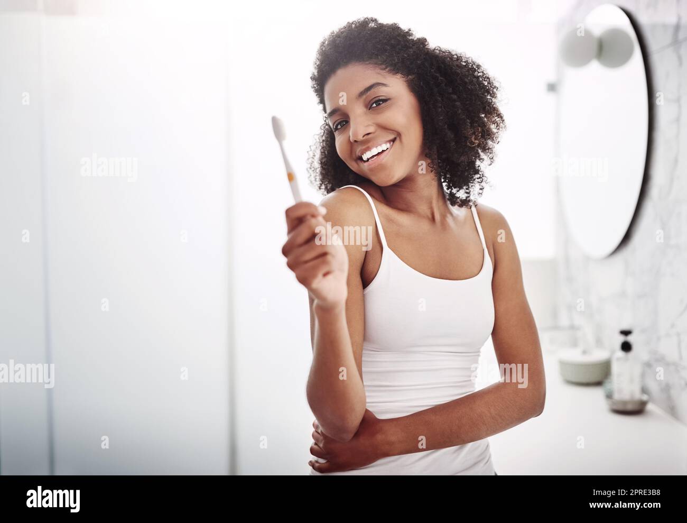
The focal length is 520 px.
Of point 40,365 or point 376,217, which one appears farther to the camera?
point 40,365

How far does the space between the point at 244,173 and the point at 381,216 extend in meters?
0.44

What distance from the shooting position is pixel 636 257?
3.33 feet

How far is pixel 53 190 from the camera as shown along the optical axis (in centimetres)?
102

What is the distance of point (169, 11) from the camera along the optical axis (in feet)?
3.29

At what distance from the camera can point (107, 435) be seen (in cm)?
106

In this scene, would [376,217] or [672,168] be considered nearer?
[376,217]

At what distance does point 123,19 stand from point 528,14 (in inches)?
30.7

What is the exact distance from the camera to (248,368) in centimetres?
107

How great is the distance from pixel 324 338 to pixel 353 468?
0.21 metres

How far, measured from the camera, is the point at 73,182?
102 centimetres

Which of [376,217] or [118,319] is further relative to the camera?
[118,319]

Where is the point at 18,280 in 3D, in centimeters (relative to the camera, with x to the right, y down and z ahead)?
(-65, 4, 104)

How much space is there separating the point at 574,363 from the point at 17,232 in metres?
1.13

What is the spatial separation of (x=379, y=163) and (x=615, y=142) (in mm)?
594

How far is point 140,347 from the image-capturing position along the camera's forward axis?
105 centimetres

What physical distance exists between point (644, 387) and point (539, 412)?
0.39 meters

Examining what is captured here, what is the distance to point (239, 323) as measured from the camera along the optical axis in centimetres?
106

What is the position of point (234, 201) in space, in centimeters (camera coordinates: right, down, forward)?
(-22, -12, 104)

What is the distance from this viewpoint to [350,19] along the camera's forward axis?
3.15 ft

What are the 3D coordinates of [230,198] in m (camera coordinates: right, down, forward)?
(-0.22, -0.12, 1.04)
